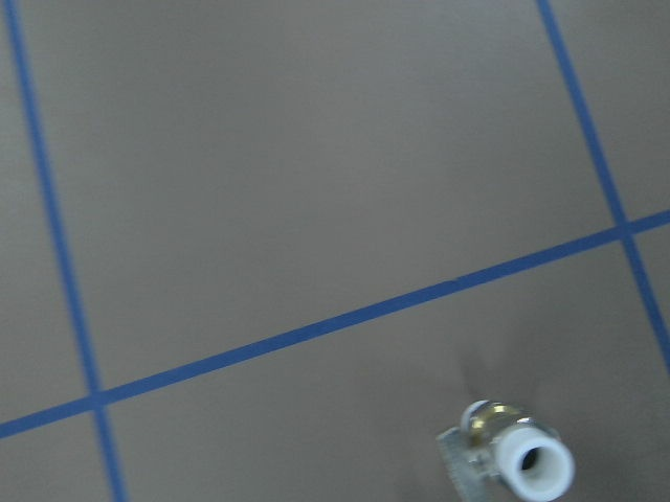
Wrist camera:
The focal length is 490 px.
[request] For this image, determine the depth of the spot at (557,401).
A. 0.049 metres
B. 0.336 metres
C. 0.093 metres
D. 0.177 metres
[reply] B. 0.336 metres
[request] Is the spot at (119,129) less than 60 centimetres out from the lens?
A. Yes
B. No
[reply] A. Yes
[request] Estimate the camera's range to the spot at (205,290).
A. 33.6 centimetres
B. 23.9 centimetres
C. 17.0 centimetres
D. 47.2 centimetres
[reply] A. 33.6 centimetres
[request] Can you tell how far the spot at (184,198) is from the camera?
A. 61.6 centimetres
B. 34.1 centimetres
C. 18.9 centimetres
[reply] B. 34.1 centimetres
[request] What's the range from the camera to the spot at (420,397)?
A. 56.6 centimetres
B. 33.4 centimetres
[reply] B. 33.4 centimetres
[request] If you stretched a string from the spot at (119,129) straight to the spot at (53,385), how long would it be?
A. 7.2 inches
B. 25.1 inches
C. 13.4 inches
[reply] A. 7.2 inches
